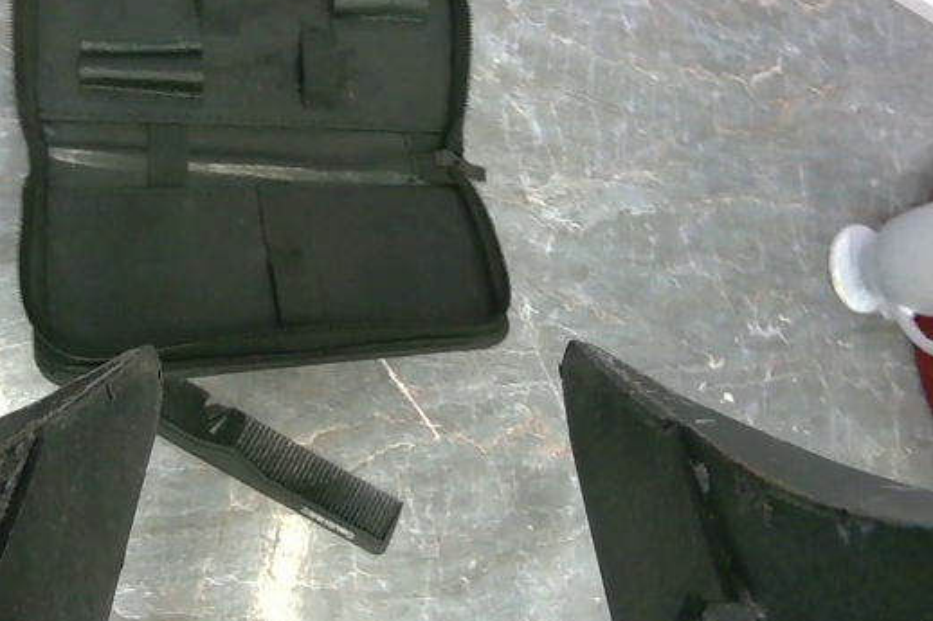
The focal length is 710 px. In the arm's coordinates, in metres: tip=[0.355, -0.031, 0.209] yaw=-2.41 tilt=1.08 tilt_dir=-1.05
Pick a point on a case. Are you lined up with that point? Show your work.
Case: at (247, 197)
Going straight down, the gripper lands at: (225, 378)
Gap right in the picture ≈ 0.012 m
Gap up in the picture ≈ 0.085 m
Picture right, in the arm's axes = (cos(yaw), sin(yaw)) = (cos(-2.41), sin(-2.41)) = (-0.744, -0.668)
Picture up, in the arm's axes = (-sin(yaw), cos(yaw)) = (0.668, -0.744)
Move = gap right × picture right + gap up × picture up = 0.012 × (-0.744, -0.668) + 0.085 × (0.668, -0.744) = (0.048, -0.071) m
Target = tip + move = (0.355, -0.031) + (0.048, -0.071) = (0.403, -0.102) m
Length of the move = √(0.048² + (-0.071)²) = 0.086 m
Lined up (within 0.02 m)? 0.086 ≥ 0.02, so no
